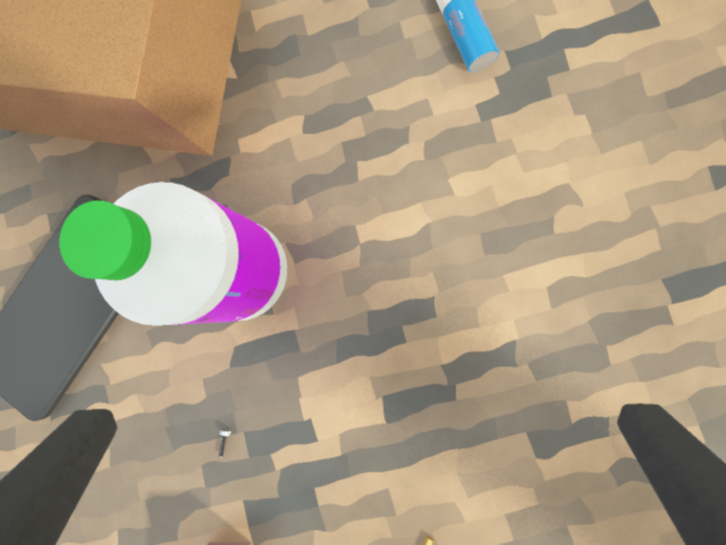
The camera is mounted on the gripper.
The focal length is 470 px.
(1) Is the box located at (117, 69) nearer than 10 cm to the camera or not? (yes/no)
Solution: no
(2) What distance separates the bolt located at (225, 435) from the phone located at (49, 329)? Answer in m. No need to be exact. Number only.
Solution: 0.14
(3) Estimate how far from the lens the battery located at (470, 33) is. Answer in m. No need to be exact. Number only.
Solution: 0.29
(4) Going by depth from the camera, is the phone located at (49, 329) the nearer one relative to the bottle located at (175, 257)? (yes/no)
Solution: no
